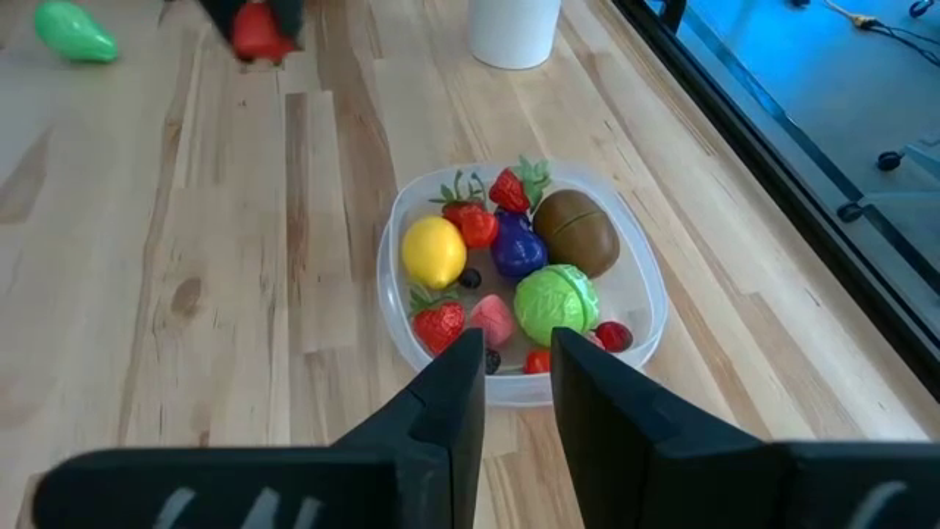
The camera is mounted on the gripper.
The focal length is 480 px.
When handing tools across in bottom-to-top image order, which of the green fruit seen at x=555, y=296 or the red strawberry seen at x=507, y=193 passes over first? The green fruit
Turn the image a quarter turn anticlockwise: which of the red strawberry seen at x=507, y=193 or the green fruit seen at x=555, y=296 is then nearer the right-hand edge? The green fruit
